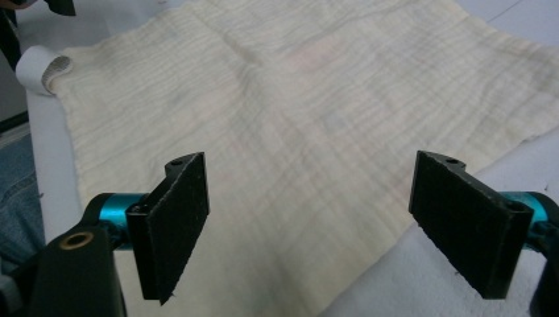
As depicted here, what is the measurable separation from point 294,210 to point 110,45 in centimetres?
24.6

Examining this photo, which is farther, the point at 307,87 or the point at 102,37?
the point at 102,37

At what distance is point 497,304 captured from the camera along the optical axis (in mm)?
110

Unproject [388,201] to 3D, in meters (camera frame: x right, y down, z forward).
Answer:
(0.054, 0.021, 0.140)

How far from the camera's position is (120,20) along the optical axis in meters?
0.294

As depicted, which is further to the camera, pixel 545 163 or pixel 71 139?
pixel 71 139

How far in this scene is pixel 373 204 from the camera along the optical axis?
0.462 feet

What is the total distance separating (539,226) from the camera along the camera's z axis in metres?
0.066

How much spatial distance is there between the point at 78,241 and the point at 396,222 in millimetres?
123

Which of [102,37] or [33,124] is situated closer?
[33,124]

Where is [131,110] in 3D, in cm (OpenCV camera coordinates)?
(-10.9, -3.5, 20.9)

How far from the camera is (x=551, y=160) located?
140 mm

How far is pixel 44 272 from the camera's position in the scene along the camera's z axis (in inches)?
2.03

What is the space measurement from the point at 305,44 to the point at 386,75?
70mm

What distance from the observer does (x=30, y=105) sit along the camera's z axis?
236 mm

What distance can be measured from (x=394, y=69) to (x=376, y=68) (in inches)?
0.47

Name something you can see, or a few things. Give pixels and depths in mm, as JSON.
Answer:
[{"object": "cloth", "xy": [317, 99], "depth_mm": 187}]

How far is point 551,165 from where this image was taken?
5.47 inches
